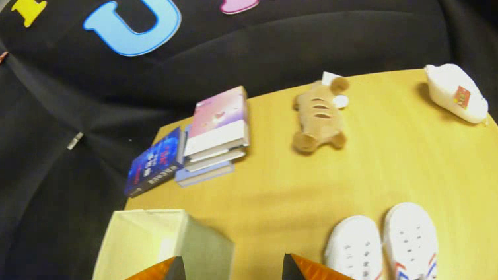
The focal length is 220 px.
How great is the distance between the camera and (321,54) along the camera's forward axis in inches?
24.77

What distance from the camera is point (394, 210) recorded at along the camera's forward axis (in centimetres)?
27.2

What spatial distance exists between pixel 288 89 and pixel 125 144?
0.869 meters

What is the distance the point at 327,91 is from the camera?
517 mm

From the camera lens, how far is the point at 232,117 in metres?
0.533

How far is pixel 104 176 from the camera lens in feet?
2.972

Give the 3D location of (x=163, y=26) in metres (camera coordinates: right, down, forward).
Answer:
(-0.256, -0.434, 0.566)

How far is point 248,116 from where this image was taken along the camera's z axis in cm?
67.4

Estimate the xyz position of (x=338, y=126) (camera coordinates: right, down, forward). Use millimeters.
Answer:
(185, -39, 424)

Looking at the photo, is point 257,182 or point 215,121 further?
point 215,121

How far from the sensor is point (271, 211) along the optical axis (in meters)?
0.396

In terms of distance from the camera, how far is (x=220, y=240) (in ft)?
1.072

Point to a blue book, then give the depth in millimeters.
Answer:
(156, 163), 586 millimeters

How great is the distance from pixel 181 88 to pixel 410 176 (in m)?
0.788

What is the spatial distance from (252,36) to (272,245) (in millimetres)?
644

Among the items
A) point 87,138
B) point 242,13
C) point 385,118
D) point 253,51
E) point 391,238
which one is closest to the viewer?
point 391,238

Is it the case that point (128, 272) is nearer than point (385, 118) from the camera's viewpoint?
Yes

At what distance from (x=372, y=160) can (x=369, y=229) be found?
16.7cm
